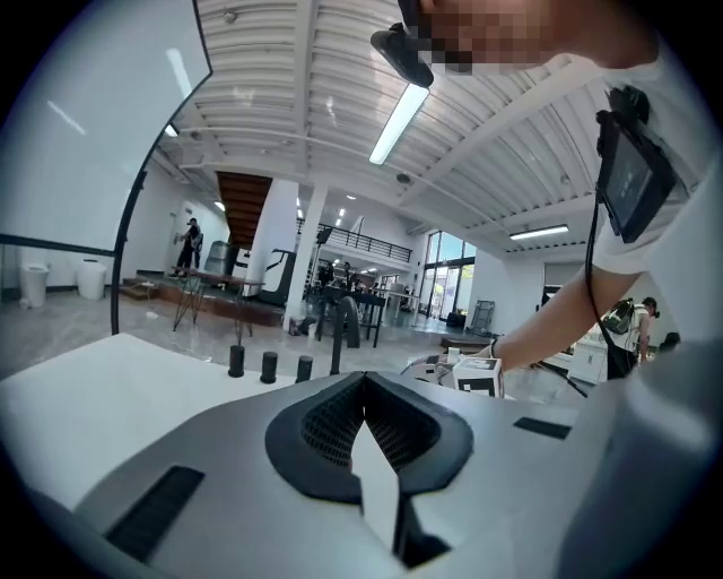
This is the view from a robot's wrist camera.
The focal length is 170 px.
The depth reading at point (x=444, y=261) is 5.11 meters.
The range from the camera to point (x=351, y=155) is 2.29 meters.
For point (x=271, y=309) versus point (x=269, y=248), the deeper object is point (x=269, y=248).
